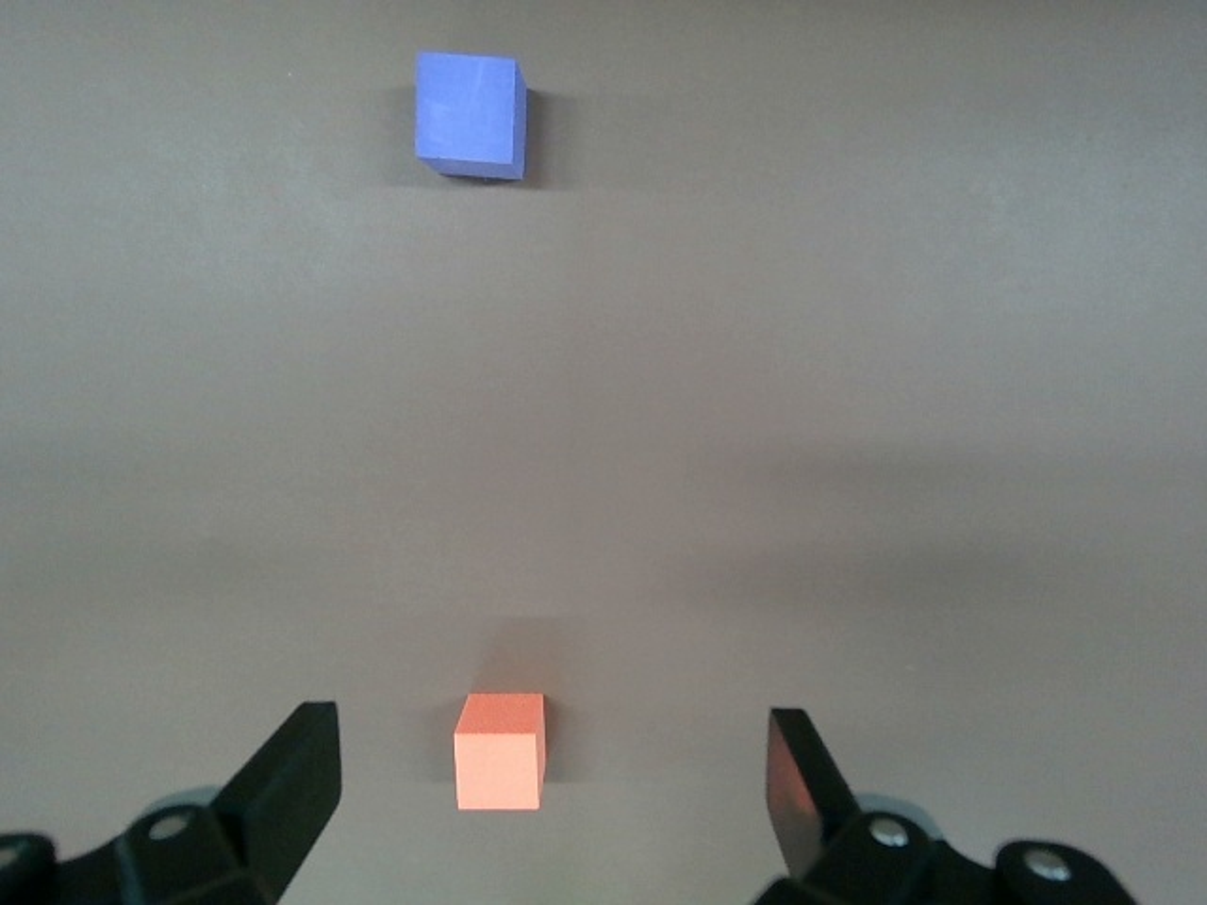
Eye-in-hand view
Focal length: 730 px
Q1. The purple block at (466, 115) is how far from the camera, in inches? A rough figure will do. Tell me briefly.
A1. Along the camera's viewing axis, the purple block at (466, 115) is 17 inches out.

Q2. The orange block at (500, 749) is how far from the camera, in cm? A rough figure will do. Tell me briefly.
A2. The distance from the camera to the orange block at (500, 749) is 53 centimeters.

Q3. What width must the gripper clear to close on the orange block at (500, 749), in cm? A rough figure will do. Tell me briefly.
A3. The real width of the orange block at (500, 749) is roughly 7 centimeters.

